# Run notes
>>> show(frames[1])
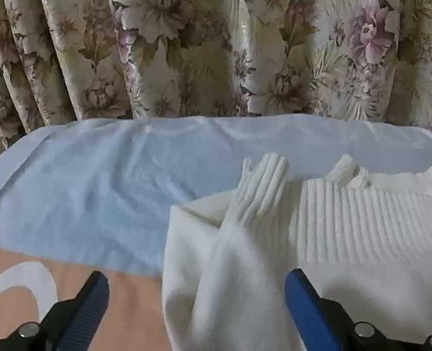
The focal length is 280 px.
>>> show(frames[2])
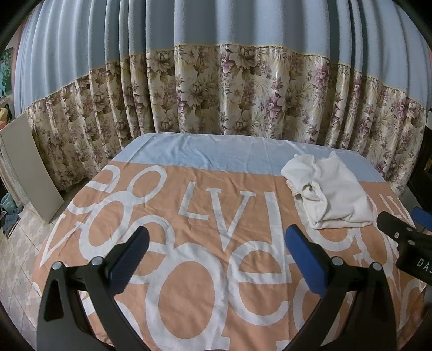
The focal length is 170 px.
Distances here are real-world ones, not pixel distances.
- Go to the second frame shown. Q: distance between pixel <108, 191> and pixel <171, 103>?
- 63.1 centimetres
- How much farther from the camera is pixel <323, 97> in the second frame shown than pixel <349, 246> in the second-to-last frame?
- 39.4 centimetres
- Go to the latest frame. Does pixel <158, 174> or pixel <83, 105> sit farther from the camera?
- pixel <83, 105>
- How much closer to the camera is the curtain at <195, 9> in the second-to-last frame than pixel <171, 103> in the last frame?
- 31.4 centimetres
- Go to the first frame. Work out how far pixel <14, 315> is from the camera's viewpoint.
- 15.0 centimetres
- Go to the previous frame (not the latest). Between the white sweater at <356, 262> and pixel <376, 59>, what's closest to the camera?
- the white sweater at <356, 262>
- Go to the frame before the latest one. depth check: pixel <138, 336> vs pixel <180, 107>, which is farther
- pixel <180, 107>
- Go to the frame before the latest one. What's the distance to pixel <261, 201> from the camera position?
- 19.2 centimetres
